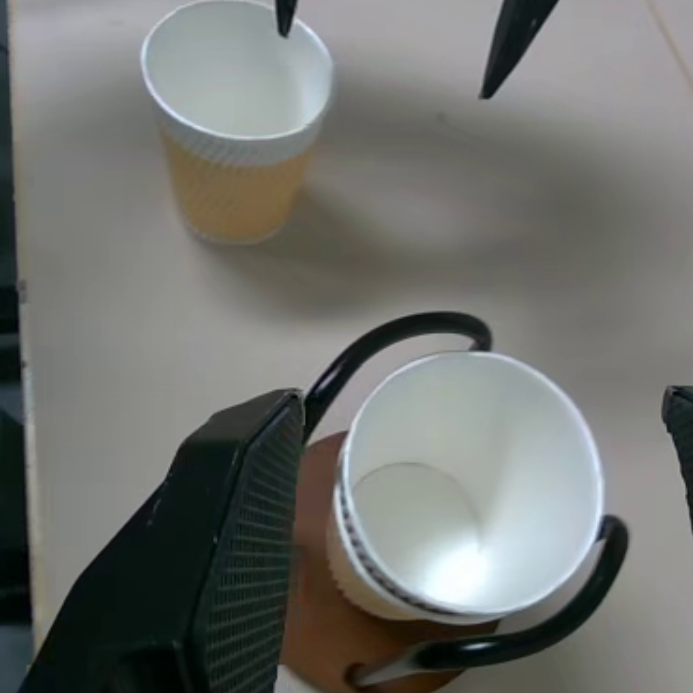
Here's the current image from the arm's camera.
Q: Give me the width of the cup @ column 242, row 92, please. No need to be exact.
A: 3 inches
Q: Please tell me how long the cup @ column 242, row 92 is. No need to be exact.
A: 4 inches
